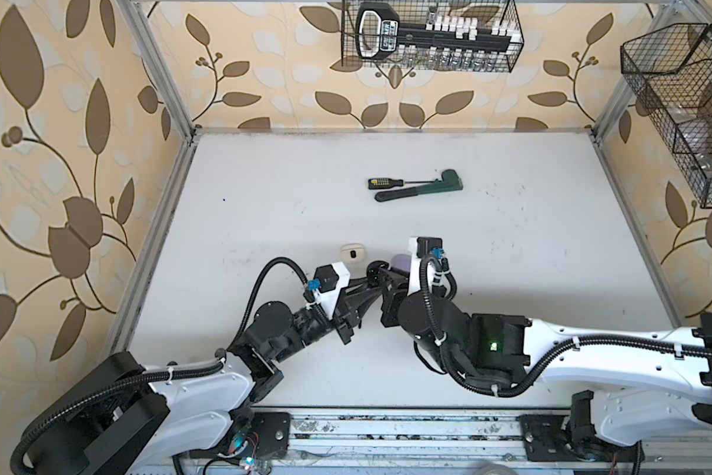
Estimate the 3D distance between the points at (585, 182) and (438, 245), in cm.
66.4
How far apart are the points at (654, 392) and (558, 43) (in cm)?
78.4
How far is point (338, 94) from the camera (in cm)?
117.3
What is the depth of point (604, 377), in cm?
47.2
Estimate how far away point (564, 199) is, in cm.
107.6
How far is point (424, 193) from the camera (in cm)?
108.7
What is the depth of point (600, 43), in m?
1.036
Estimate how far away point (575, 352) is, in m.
0.487
